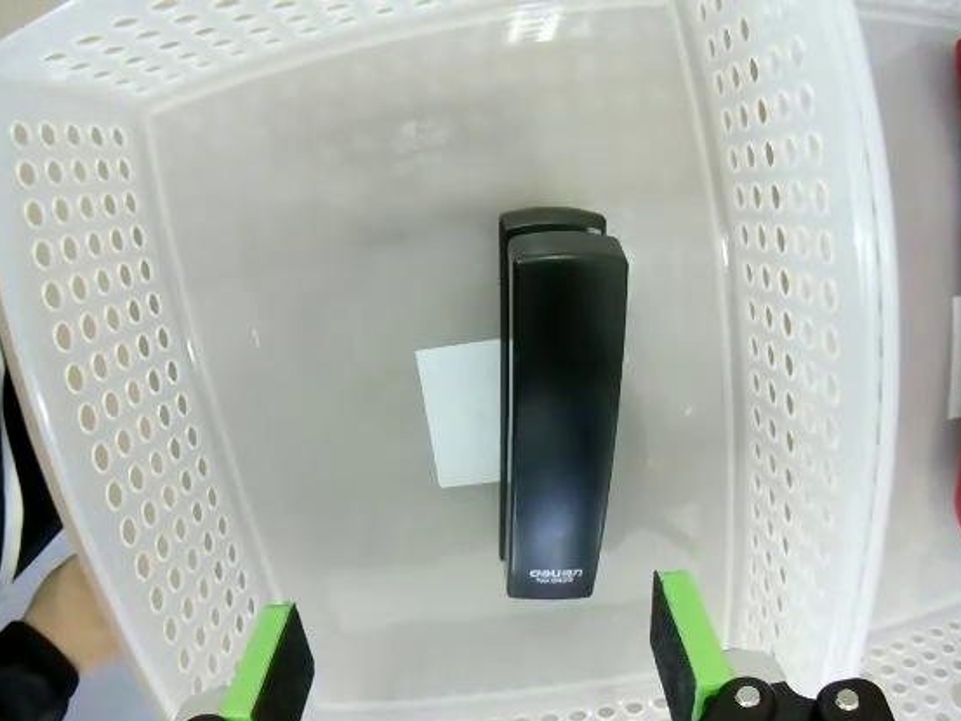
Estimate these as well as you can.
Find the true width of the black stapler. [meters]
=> 0.031
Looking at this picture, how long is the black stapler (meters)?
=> 0.119
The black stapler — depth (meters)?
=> 0.162
